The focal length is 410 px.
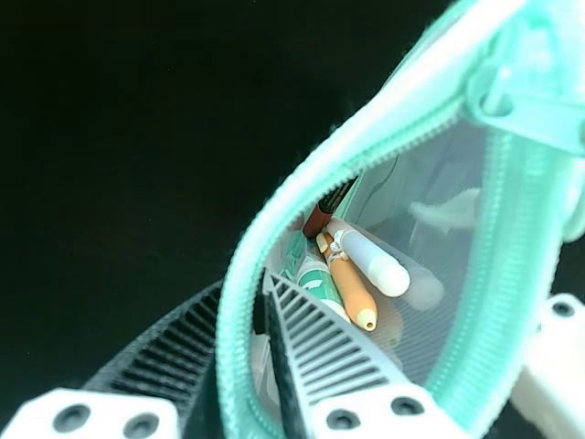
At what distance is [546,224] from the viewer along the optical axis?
10.7 cm

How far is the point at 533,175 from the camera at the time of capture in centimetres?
10.5

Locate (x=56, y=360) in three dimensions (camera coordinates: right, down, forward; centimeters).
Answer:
(-12.5, 8.0, 23.0)

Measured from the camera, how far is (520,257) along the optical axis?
0.11m

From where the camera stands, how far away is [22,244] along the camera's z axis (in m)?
0.23

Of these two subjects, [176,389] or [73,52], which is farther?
[73,52]

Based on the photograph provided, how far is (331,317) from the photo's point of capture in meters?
0.11

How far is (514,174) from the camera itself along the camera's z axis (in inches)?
4.28

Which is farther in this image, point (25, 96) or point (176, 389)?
point (25, 96)

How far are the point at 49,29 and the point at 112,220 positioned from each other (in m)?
0.10

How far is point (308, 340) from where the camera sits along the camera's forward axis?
10.0 cm

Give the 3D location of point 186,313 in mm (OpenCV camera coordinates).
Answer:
(-27, 27, 115)

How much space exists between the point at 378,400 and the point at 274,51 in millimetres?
183

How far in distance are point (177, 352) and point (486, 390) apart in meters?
0.09

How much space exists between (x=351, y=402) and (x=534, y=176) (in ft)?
0.24

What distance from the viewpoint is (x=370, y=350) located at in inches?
3.81

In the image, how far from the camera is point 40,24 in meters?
0.21

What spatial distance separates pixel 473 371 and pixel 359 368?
0.163 feet

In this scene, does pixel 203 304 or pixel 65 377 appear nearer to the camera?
pixel 203 304

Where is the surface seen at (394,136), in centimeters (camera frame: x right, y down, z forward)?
(2.6, -1.8, 9.8)

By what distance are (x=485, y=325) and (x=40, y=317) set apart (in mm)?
221
